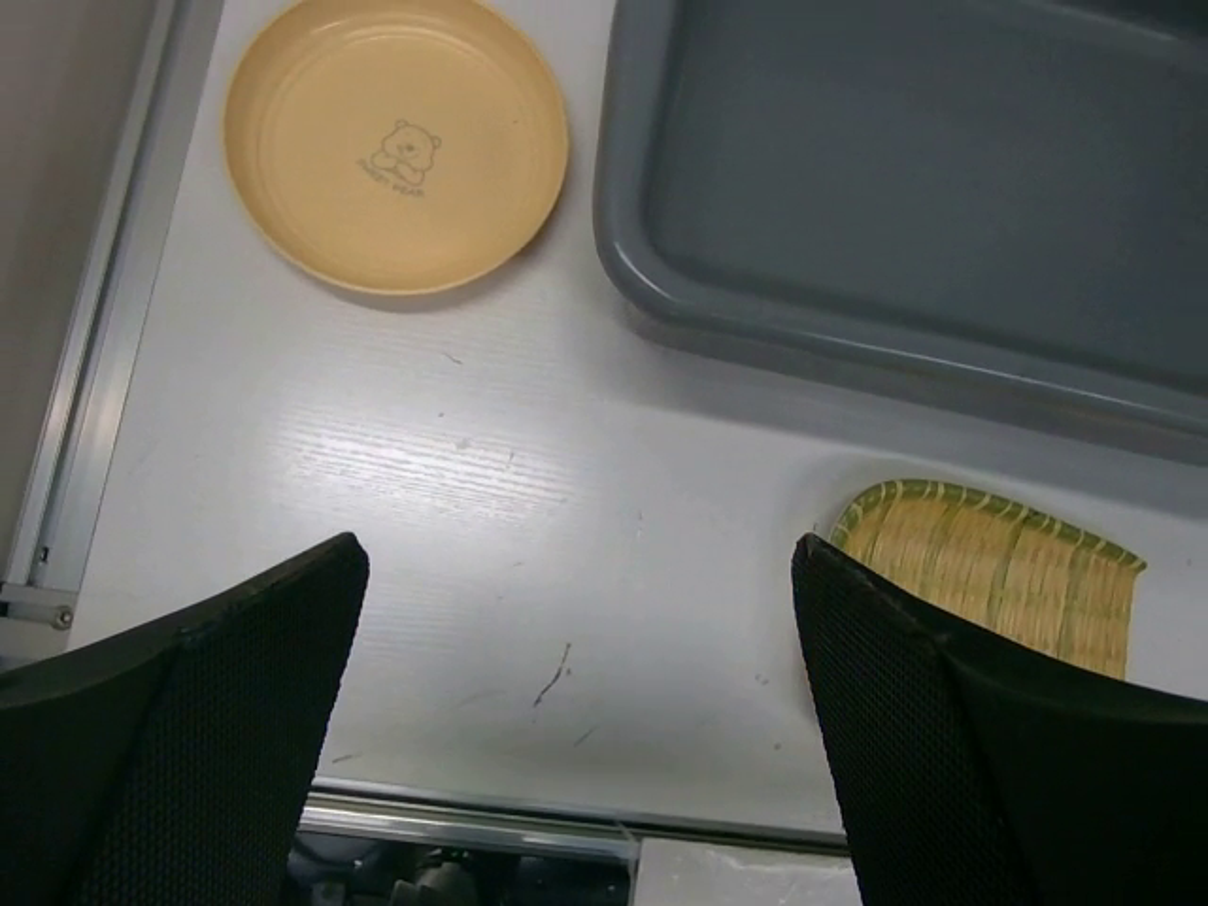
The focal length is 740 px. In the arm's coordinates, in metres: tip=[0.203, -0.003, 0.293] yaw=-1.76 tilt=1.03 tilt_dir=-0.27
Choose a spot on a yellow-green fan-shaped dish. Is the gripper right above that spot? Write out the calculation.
Yellow-green fan-shaped dish: pixel (1003, 567)
Going straight down, the gripper lands at: (527, 555)
Gap right in the image ≈ 0.294 m
Gap up in the image ≈ -0.004 m
Image right, in the arm's axes = (cos(yaw), sin(yaw)) = (cos(-1.76), sin(-1.76)) = (-0.188, -0.982)
Image up, in the arm's axes = (-sin(yaw), cos(yaw)) = (0.982, -0.188)
Move = gap right * image right + gap up * image up = 0.294 * (-0.188, -0.982) + (-0.004) * (0.982, -0.188) = (-0.059, -0.288) m
New position = tip + move = (0.203, -0.003) + (-0.059, -0.288) = (0.144, -0.291) m
Distance to move = sqrt((-0.059)^2 + (-0.288)^2) = 0.294 m
Lined up (within 0.02 m)? 0.294 >= 0.02, so no
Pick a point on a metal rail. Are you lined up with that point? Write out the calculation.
Metal rail: pixel (97, 376)
Going straight down, the gripper lands at: (527, 555)
Gap right in the image ≈ -0.248 m
Gap up in the image ≈ 0.098 m
Image right, in the arm's axes = (cos(yaw), sin(yaw)) = (cos(-1.76), sin(-1.76)) = (-0.188, -0.982)
Image up, in the arm's axes = (-sin(yaw), cos(yaw)) = (0.982, -0.188)
Move = gap right * image right + gap up * image up = -0.248 * (-0.188, -0.982) + 0.098 * (0.982, -0.188) = (0.143, 0.225) m
New position = tip + move = (0.203, -0.003) + (0.143, 0.225) = (0.346, 0.222) m
Distance to move = sqrt(0.143^2 + 0.225^2) = 0.267 m
Lined up (within 0.02 m)? 0.267 >= 0.02, so no
